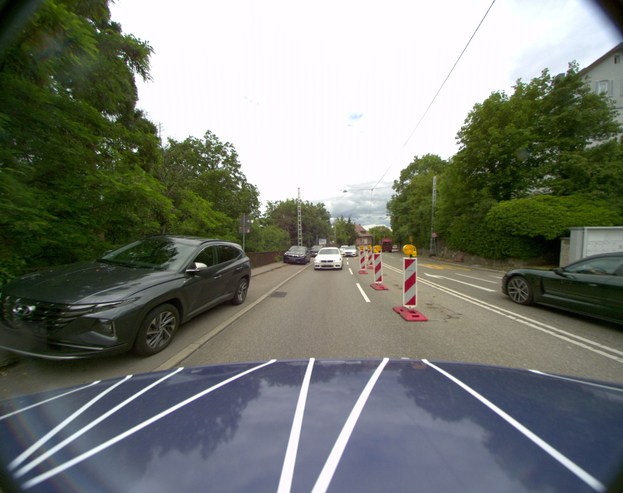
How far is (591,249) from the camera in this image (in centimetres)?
1040

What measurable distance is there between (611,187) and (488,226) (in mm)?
5512

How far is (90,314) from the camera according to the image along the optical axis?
2431 millimetres

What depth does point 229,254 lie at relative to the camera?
17.8ft

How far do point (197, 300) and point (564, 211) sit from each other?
1729 centimetres

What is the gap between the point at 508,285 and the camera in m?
9.15

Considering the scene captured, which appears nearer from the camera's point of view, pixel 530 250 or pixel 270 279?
pixel 270 279

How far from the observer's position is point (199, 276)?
3.79m

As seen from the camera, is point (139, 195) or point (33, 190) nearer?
point (139, 195)

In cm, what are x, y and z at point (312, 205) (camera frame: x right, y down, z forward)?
(3, -984, 5002)

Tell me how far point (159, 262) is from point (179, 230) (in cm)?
704

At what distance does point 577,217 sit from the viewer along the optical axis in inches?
445

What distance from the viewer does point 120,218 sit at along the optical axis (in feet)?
14.0

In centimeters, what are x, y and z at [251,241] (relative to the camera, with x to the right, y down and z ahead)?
(-429, -51, 1541)

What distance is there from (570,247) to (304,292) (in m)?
13.4

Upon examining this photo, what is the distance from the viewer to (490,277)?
11.4m

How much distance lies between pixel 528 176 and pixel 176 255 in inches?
804

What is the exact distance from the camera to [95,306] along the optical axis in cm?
251

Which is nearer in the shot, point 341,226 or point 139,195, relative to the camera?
point 139,195

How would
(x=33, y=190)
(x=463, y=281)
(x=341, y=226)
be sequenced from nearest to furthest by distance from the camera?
(x=33, y=190) < (x=463, y=281) < (x=341, y=226)

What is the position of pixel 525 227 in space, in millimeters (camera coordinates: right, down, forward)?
(11573, -1189, 11911)

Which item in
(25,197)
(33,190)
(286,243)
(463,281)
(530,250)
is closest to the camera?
(25,197)

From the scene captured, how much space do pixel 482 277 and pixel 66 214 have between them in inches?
610
